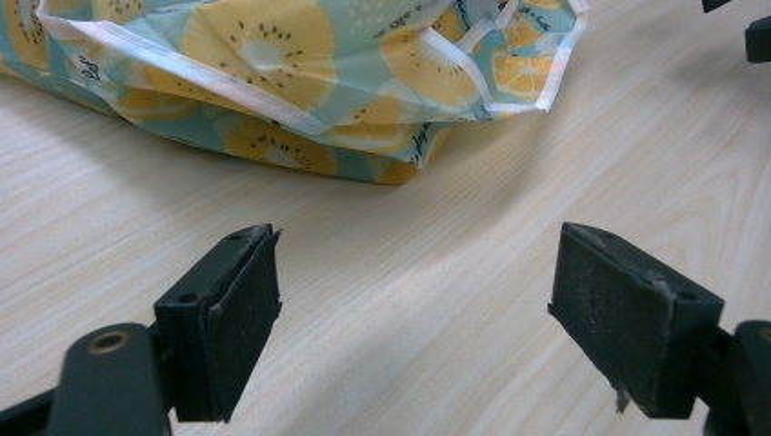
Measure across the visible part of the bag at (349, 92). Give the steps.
Real size: about 25.4 cm
Endpoints: (50, 92), (557, 92)
Size in the image = 557 - 50 = 507 px
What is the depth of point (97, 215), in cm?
16.7
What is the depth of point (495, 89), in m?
0.200
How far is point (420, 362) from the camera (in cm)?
14.1
